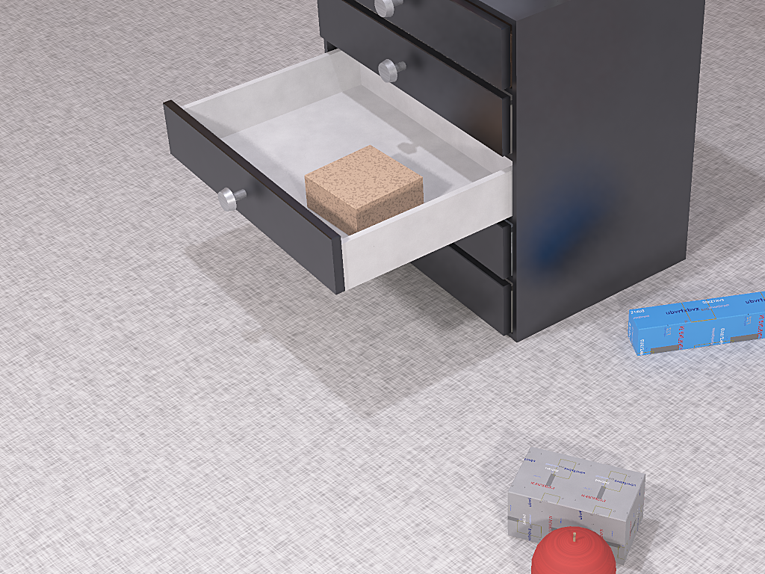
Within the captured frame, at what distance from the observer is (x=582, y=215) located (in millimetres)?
1882

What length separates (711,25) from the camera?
2.546m

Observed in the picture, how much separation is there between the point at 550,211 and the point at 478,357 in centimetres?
19.8

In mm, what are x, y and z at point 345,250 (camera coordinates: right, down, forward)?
(-39, -39, 1701)

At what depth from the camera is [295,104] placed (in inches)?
80.27

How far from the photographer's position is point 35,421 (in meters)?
1.853

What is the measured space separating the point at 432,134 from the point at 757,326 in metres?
0.455

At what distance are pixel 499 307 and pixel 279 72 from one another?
410 millimetres

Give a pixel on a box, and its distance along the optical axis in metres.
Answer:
[362, 190], 1.800 metres

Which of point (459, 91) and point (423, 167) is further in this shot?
point (423, 167)

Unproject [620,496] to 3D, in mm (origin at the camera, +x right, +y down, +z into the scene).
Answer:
(240, 212, 1615)

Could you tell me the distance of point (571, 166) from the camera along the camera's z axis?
1.829m

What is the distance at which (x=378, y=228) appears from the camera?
171.4 cm

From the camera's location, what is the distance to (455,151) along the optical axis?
194.3 centimetres

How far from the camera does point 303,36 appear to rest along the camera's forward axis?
2.586 metres

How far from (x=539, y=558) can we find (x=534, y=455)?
5.71 inches

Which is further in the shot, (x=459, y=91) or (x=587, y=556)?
(x=459, y=91)

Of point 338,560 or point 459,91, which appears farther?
point 459,91
